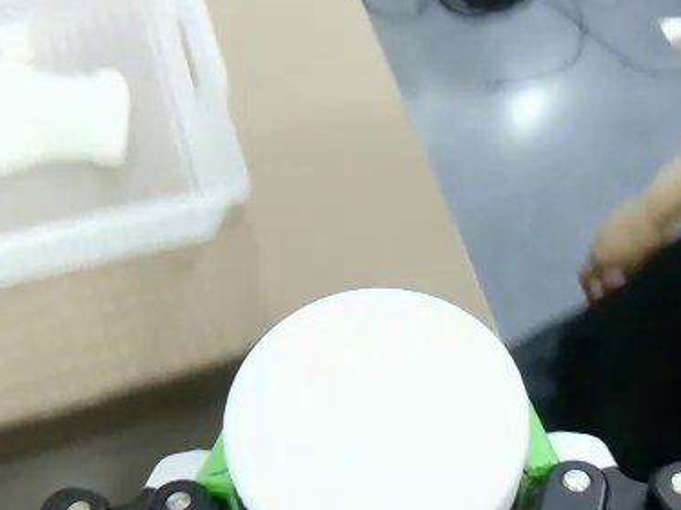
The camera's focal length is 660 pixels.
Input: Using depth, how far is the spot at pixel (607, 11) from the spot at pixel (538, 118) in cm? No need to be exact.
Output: 65cm
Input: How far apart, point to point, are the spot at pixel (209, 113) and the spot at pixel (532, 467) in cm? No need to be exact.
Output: 30cm
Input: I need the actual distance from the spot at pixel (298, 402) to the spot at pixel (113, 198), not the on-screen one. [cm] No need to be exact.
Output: 32cm
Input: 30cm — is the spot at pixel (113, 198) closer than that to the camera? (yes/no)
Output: no
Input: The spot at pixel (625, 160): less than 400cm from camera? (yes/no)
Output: yes
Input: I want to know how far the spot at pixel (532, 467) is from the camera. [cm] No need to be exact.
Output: 11cm
